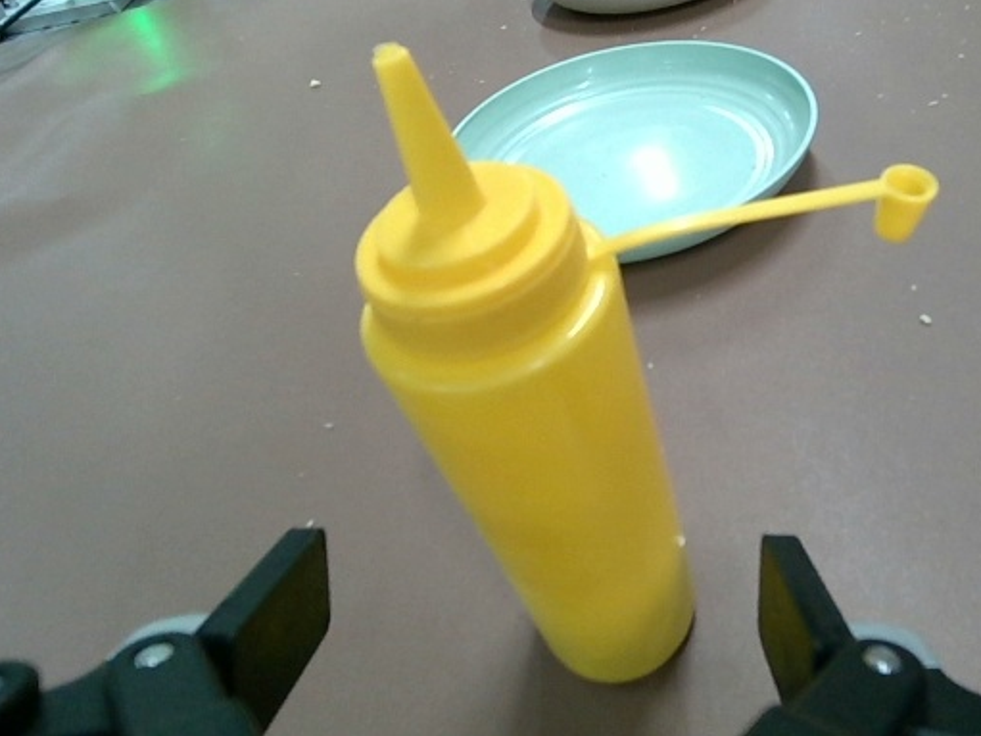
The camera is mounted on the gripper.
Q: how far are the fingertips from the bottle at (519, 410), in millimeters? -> Around 57 mm
